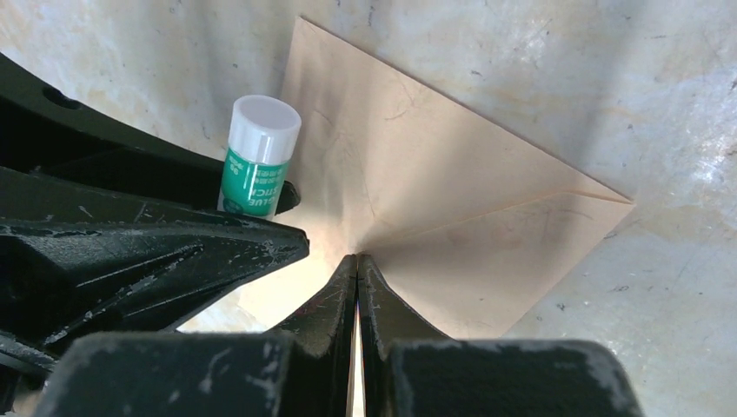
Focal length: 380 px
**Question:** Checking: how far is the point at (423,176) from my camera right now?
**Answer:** 0.122 metres

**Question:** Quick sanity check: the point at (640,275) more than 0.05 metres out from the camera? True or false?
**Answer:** true

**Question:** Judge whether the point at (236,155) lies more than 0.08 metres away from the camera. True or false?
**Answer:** true

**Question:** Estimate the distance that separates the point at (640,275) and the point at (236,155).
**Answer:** 0.118 metres

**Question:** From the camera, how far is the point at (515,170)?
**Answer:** 0.106 metres

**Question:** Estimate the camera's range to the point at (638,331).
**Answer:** 0.109 metres

